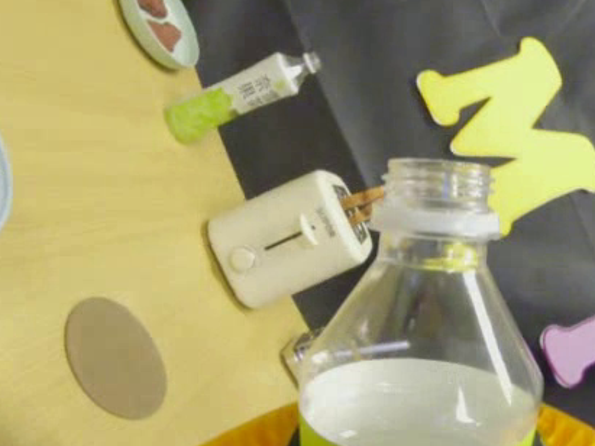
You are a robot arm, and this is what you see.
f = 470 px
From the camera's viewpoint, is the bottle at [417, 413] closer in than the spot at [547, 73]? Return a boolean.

true

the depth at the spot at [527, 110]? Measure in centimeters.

Measured from the camera, the spot at [527, 110] is 75 cm away.

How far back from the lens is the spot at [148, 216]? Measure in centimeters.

Along the camera's viewing axis, the spot at [148, 216] is 50 cm out.

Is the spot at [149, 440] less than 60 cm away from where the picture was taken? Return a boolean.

true

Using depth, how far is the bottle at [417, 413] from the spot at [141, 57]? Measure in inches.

In the real scene, the bottle at [417, 413] and the spot at [141, 57] are separated by 26 in, point to point.

